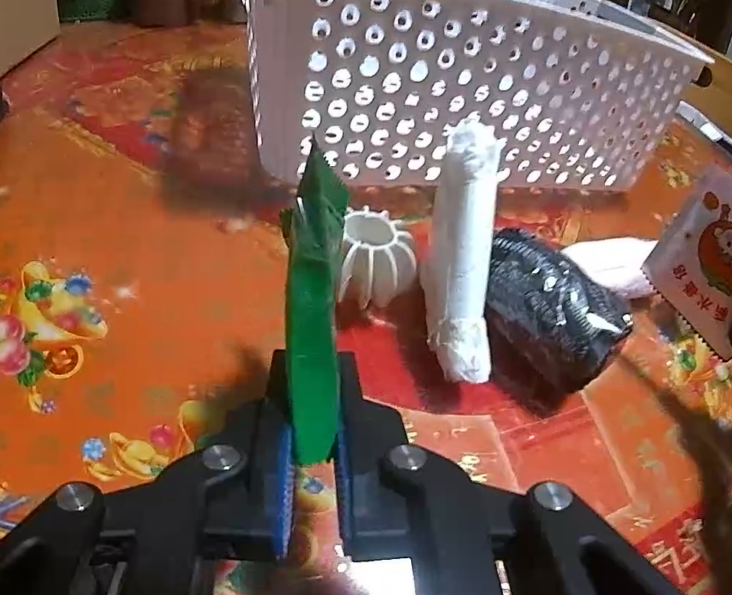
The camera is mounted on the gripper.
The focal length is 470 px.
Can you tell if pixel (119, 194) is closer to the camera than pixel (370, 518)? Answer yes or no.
no
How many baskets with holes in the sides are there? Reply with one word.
One
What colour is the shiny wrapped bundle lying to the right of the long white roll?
Black
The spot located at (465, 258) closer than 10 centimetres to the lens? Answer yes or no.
no
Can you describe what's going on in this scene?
A black gripper is holding a narrow packet upright above a table with a brightly patterned cover. Several small items lie behind it, including a ribbed object, a long roll and a wrapped bundle. A plastic container with holes in its sides stands at the back.
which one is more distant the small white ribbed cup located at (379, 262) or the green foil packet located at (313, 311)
small white ribbed cup
